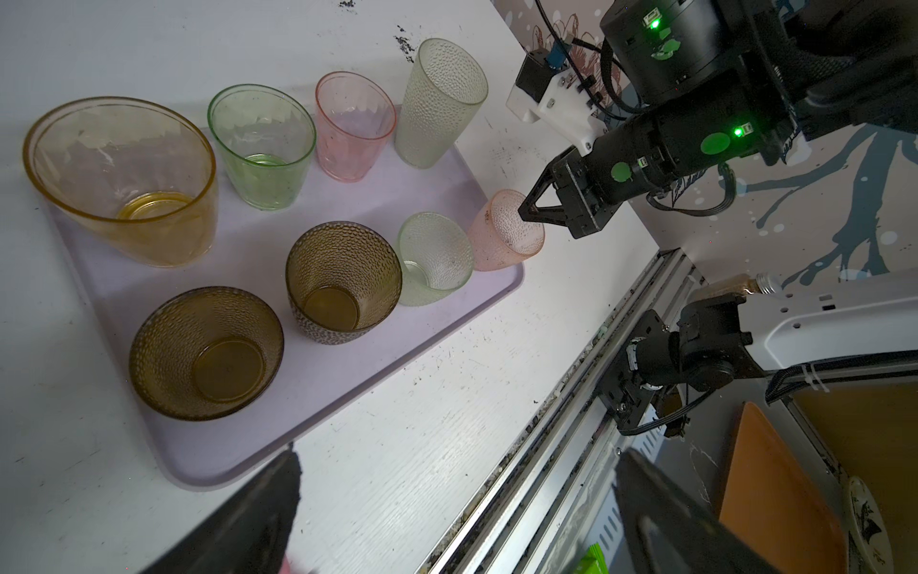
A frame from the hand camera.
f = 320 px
**Question:** Relative to the pink dimpled tumbler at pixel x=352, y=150, does the gripper go away from or toward it when sliding slightly left in the camera's view?
**Answer:** toward

**Question:** Which edge of the pink dimpled tumbler, right or left as the camera sees it, should a person grab to hold it at the end nearest the gripper?
**Answer:** right

